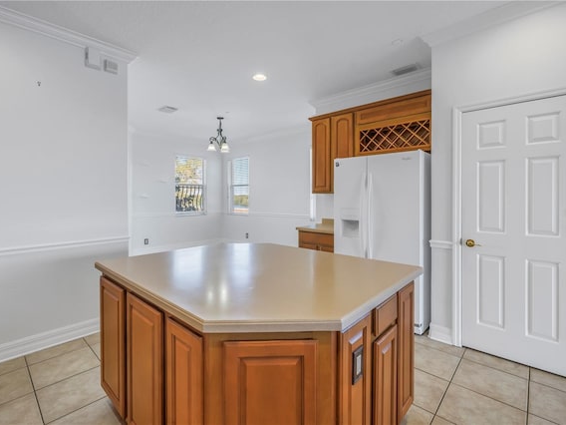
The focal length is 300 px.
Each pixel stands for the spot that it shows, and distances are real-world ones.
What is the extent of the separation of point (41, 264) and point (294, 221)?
432 cm

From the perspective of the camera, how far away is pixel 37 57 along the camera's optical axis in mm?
2433

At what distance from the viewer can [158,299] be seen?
115 centimetres

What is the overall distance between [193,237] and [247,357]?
264 inches

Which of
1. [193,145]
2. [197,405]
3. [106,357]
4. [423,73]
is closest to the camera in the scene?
[197,405]

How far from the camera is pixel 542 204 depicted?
86.5 inches

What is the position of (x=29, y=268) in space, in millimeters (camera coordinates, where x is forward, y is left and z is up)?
(2447, 2066, -458)

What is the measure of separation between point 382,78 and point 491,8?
127 centimetres

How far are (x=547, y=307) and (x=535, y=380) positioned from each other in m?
0.51

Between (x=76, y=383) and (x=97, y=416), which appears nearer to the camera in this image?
(x=97, y=416)

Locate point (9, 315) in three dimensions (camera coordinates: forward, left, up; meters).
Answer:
(2.36, 2.15, -0.81)

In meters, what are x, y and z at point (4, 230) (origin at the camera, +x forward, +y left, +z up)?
(2.31, 2.14, -0.14)

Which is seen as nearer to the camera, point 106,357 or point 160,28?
point 106,357

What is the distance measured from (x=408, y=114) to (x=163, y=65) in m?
2.61

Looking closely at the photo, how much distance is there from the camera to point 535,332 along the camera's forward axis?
2237 mm

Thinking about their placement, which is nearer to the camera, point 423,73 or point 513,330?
point 513,330

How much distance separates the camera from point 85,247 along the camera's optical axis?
2.74 m

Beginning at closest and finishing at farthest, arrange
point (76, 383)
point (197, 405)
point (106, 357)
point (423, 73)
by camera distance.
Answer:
point (197, 405)
point (106, 357)
point (76, 383)
point (423, 73)

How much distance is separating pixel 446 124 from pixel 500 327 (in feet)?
5.59

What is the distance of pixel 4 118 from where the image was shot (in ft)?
7.53

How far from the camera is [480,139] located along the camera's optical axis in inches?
96.5

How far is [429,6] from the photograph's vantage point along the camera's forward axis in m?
2.24

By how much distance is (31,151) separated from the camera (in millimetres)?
2422
